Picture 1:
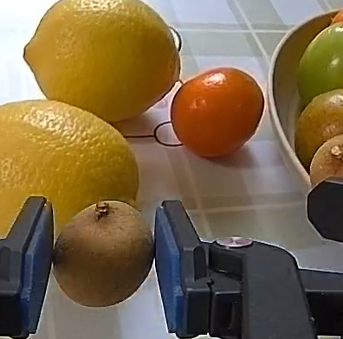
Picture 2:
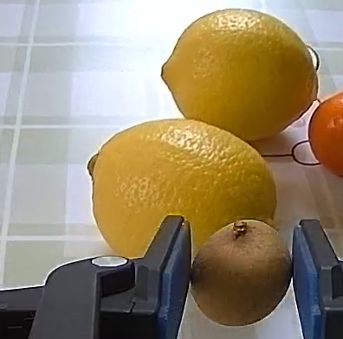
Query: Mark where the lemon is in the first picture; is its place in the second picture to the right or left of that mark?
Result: right
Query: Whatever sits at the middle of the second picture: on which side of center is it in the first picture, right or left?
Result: left
